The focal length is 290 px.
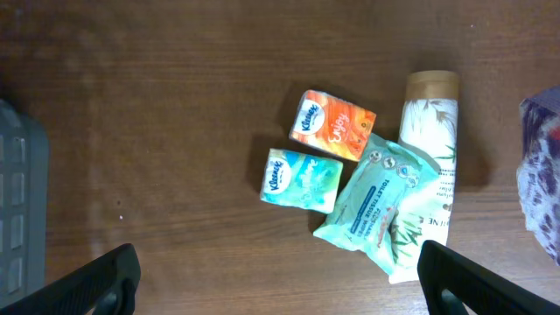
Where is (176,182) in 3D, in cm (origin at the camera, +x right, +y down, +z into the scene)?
(-11.0, 2.5, 29.9)

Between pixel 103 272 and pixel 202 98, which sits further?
pixel 202 98

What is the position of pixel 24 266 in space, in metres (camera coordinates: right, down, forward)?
(-0.224, 0.094, 0.245)

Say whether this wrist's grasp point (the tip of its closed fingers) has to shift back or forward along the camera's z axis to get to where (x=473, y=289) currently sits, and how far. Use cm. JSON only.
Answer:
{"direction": "back", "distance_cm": 2.8}

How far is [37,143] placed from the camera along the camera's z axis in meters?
0.276

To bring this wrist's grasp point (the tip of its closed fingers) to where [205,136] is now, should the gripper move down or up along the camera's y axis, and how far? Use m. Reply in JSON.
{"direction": "up", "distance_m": 0.058}

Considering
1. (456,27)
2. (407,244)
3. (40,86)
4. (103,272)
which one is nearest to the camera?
(103,272)

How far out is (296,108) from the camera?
310 mm

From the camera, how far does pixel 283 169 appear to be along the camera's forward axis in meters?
0.274

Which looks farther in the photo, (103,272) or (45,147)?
(45,147)

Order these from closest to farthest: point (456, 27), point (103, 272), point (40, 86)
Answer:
point (103, 272) < point (40, 86) < point (456, 27)

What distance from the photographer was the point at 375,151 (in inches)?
11.17

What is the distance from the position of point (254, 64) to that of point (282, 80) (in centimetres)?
3.5

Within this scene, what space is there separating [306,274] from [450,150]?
0.192 m

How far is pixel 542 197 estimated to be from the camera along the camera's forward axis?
0.798 ft

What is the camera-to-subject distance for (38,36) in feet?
0.973

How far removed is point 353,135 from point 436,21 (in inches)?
6.91

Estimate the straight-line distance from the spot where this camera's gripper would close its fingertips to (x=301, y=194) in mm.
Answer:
180

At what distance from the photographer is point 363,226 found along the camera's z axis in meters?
0.268

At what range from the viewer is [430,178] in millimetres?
272

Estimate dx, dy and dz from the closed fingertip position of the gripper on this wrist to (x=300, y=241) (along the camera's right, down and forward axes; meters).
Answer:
(0.022, 0.055, 0.208)

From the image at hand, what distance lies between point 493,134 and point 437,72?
0.355 feet

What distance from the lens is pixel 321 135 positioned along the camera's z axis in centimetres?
28.2

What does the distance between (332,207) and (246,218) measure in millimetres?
92

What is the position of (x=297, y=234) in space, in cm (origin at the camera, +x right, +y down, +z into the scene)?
(1.8, 8.1, 30.4)

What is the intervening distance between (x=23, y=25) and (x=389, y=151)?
40.3 cm

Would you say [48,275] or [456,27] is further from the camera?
[456,27]
